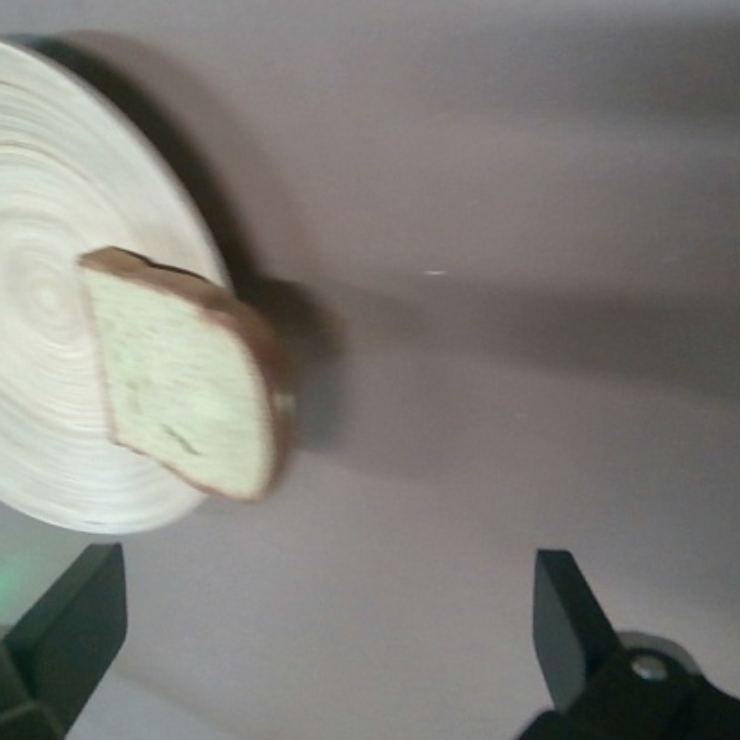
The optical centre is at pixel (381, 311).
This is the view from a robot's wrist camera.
- vector from the fingertips to the bread, camera axes (x right, y down, z forward), in millimetres?
= (-70, -36, 138)
- Give the brown crust's location relative to the fingertip point as (x, y, z) in millimetres; axes follow the camera with x right, y down, z forward.
= (-55, -61, 124)
